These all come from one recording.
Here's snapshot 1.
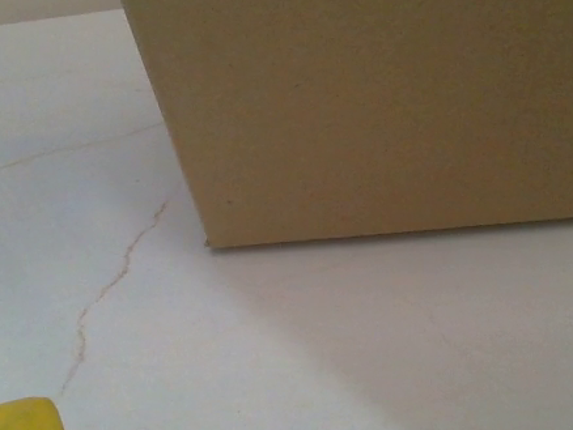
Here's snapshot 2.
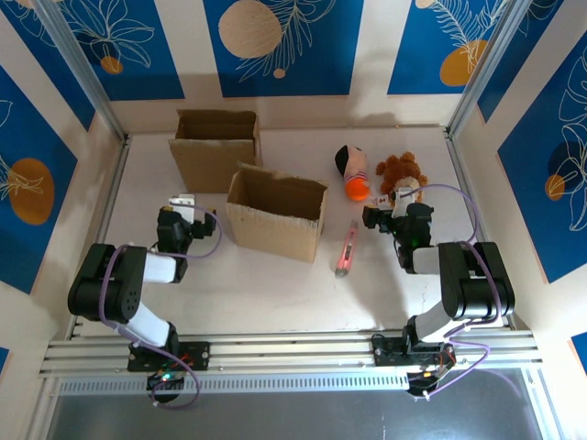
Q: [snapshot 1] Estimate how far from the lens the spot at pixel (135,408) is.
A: 17.1 centimetres
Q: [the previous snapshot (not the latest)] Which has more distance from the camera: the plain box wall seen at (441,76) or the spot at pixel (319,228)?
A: the spot at pixel (319,228)
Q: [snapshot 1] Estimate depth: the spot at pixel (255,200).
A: 18.8 centimetres
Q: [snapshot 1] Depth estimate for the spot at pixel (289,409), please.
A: 16.4 centimetres
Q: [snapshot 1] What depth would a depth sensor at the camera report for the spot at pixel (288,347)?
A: 17.9 centimetres
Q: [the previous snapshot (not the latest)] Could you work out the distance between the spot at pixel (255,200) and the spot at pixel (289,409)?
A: 7.3 centimetres
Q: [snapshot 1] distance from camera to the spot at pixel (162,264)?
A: 21.5 centimetres
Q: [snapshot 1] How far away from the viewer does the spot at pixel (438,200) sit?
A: 18.6 centimetres
